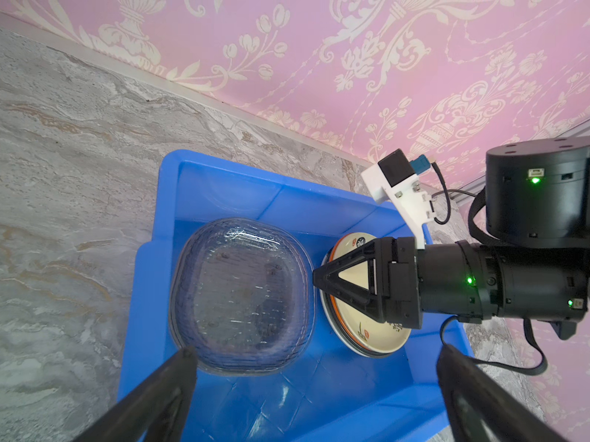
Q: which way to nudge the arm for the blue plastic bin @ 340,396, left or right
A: right
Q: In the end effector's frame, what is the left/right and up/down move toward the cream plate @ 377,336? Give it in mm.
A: 77 mm right; 184 mm down
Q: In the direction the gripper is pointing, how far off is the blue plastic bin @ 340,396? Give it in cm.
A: 11 cm
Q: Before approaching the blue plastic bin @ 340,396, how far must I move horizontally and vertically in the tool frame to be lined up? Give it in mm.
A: 28 mm right; 221 mm down
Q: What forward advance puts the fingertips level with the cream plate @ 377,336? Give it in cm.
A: 16 cm
